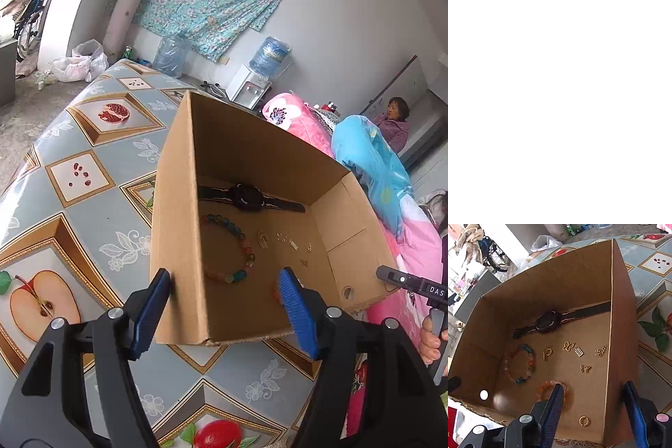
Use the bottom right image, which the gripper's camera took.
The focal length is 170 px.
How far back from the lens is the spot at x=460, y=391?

Its depth is about 26.1 cm.

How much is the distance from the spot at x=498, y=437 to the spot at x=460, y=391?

Best guess: 25.3 cm.

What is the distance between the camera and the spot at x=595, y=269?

Roughly 22.9 cm from the viewpoint.

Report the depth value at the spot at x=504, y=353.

It's roughly 35.9 cm from the lens.

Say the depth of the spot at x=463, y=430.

33.2 cm.

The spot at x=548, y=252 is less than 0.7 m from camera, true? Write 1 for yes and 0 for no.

1

